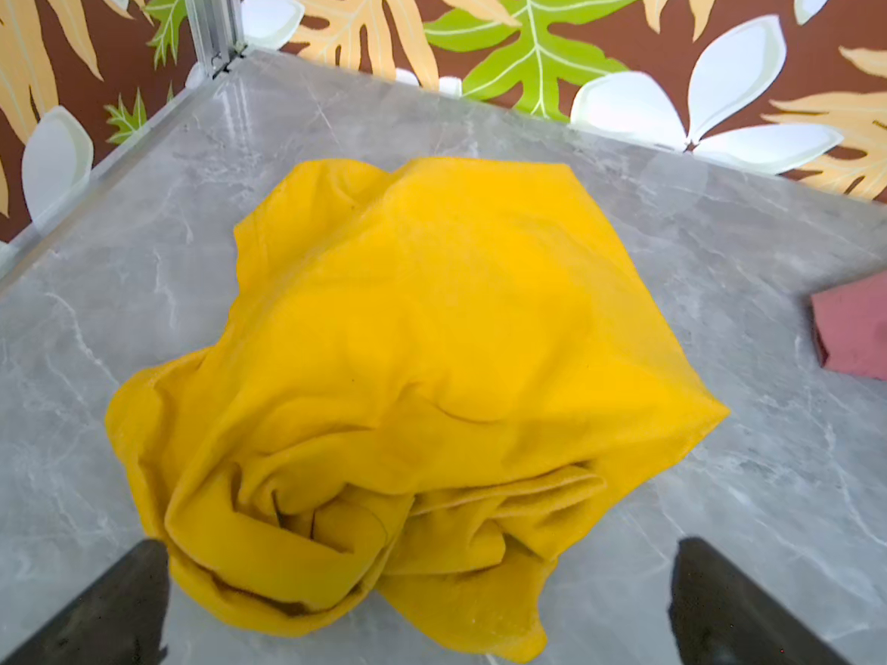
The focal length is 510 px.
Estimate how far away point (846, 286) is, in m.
0.340
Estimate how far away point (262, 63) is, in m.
0.473
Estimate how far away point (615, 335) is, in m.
0.263
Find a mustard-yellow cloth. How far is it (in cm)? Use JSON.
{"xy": [445, 387], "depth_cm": 23.1}
